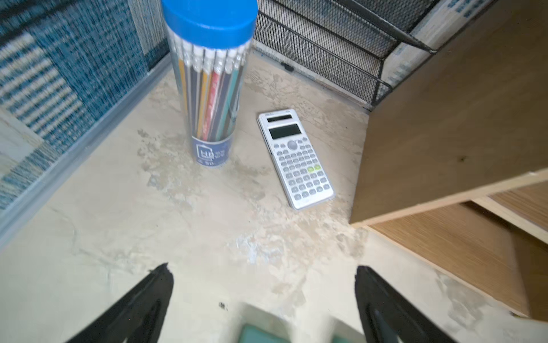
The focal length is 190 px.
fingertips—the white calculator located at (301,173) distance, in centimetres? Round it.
23 cm
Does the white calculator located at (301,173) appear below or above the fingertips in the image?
above
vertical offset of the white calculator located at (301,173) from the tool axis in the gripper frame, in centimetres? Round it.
6 cm down
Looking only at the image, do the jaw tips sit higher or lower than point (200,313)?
higher
